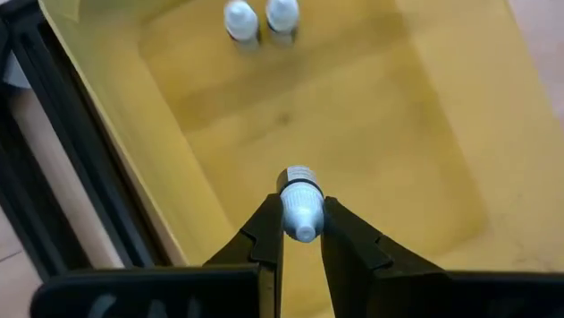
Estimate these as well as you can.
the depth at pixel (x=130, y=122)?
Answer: 20 centimeters
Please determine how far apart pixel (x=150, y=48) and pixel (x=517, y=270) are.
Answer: 30 centimeters
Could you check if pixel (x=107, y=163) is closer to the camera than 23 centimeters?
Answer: Yes
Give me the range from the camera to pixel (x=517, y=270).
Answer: 20 centimeters
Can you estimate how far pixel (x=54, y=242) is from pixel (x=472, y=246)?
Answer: 29 centimeters
